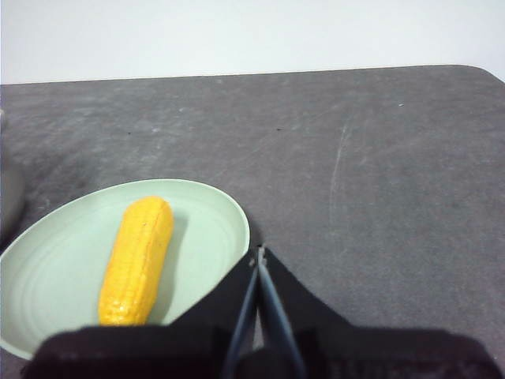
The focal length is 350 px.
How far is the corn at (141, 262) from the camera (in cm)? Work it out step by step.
Physical size ~ 3.9 cm
Opposite edges: (110, 255), (162, 268)
Size in the image = sqrt((162 - 110)**2 + (268 - 255)**2) = 54 px
Depth = focal length * physical size / size in the image = 350 * 3.9 / 54 = 25.3 cm
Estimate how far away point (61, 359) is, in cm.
5.2
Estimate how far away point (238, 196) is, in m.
0.378
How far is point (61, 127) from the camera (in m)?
0.572
